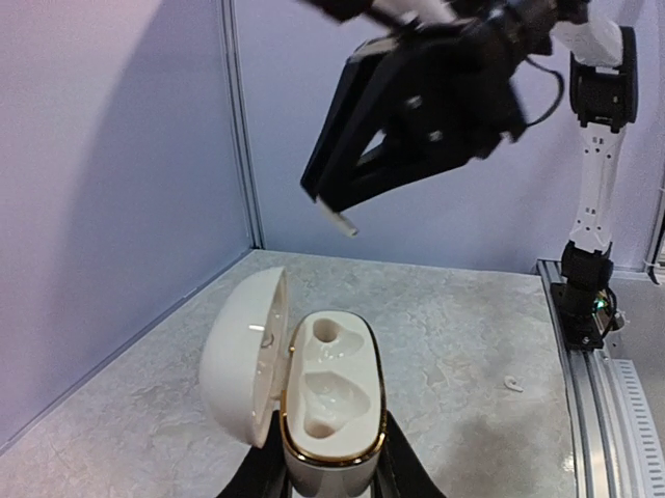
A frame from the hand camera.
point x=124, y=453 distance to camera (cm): 34.7
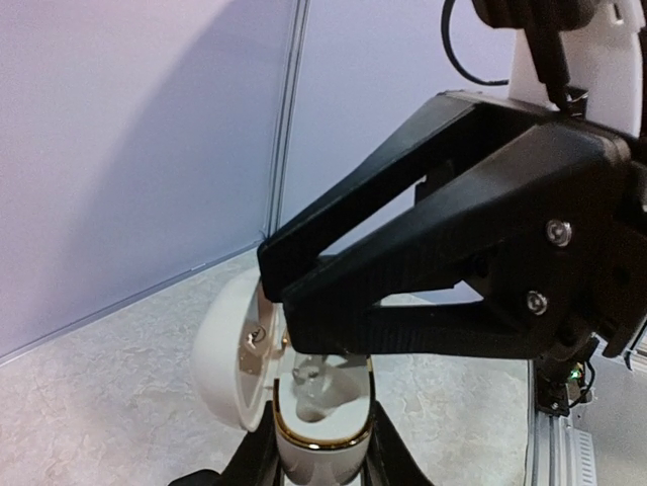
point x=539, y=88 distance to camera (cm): 9.0
